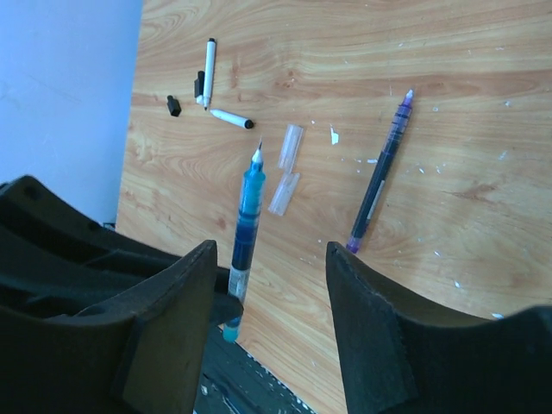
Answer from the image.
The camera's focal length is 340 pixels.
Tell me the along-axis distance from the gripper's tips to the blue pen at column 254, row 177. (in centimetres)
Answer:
1.1 centimetres
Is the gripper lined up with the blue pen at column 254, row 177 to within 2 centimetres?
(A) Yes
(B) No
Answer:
B
